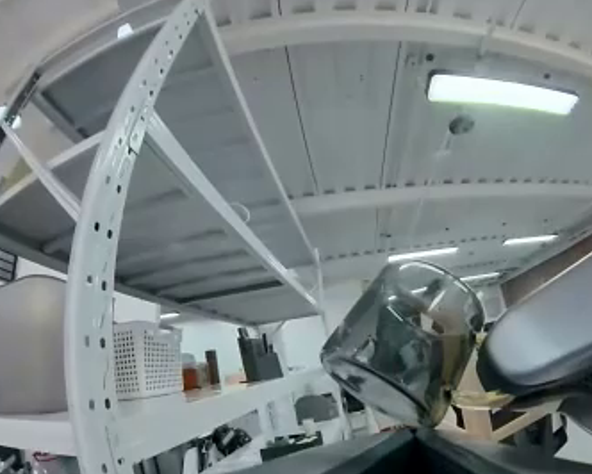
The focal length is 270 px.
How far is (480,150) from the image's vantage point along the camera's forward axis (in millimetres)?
2378

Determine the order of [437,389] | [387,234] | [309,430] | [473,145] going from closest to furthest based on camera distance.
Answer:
[437,389], [309,430], [473,145], [387,234]

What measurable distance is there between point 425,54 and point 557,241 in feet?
14.232

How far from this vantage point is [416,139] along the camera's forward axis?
7.774ft

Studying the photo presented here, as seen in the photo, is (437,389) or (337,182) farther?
(337,182)

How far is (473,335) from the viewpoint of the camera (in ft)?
0.246

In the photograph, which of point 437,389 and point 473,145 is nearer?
point 437,389

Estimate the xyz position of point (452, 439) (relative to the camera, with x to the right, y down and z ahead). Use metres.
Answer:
(0.051, 0.073, 0.067)

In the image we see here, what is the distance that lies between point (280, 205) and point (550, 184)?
143.99 inches

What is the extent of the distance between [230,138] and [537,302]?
1.076 metres

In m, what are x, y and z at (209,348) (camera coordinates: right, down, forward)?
(-1.666, 1.922, 4.890)

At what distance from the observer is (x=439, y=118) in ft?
6.931

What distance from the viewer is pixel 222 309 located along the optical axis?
155.3 cm

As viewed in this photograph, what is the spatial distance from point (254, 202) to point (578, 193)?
423.6cm

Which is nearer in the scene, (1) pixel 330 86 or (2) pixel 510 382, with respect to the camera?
(2) pixel 510 382

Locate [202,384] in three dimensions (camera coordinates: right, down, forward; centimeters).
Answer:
(-39.7, 53.8, 100.0)

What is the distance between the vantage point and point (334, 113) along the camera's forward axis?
2178mm

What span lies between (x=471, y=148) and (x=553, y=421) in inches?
102.05

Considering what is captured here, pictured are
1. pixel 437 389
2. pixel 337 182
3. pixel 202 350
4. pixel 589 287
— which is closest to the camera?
pixel 589 287

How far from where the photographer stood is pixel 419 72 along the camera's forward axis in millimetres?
1749

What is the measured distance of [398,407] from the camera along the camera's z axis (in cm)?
7.8

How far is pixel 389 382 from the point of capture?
0.071 meters

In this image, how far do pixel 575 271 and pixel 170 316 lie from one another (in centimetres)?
613.5
